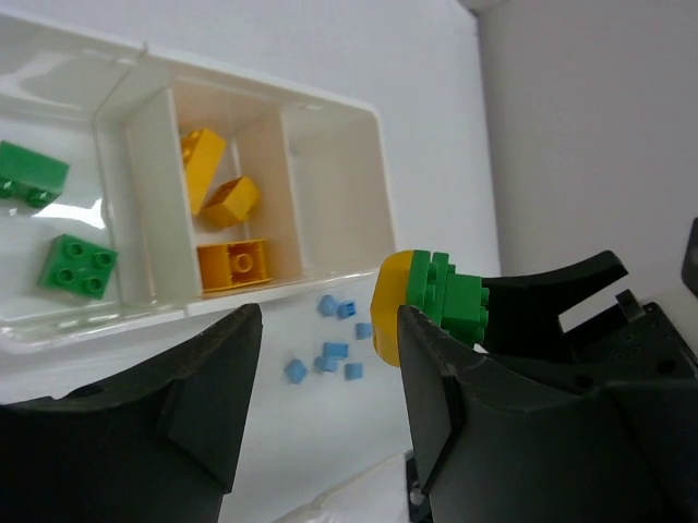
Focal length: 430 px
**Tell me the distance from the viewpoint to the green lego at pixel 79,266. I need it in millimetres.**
About 246 millimetres from the camera.

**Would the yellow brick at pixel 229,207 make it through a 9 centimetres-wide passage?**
Yes.

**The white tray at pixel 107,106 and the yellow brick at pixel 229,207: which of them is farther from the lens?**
The yellow brick, by depth.

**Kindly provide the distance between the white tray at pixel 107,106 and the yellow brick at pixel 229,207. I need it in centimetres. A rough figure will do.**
Around 10 centimetres, point to point.

